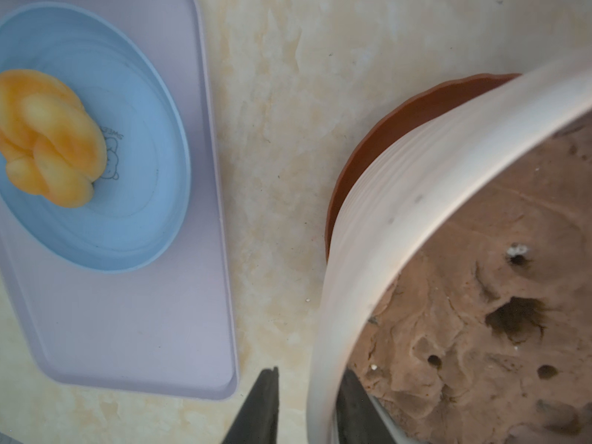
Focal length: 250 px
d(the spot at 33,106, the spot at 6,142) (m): 0.044
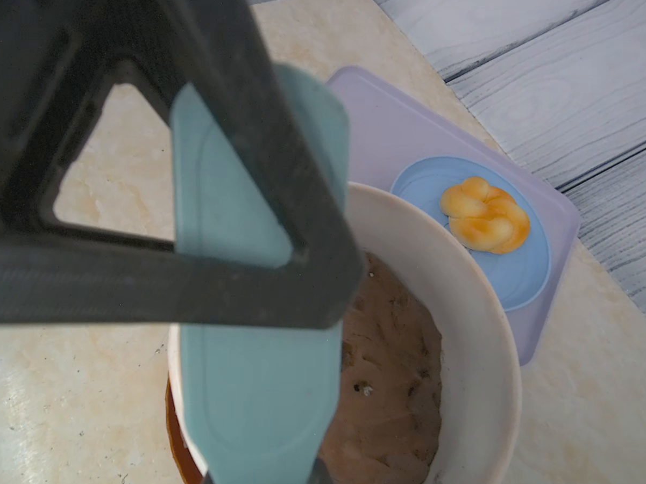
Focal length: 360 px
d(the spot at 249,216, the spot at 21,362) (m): 0.363
